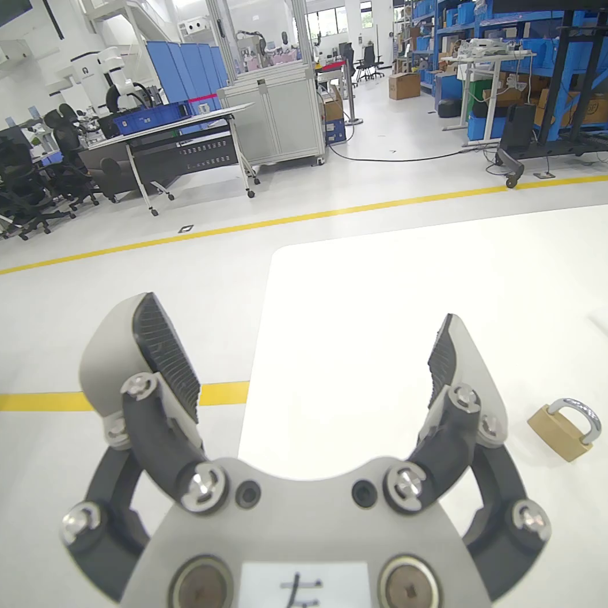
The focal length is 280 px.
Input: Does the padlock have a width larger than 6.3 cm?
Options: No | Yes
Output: No
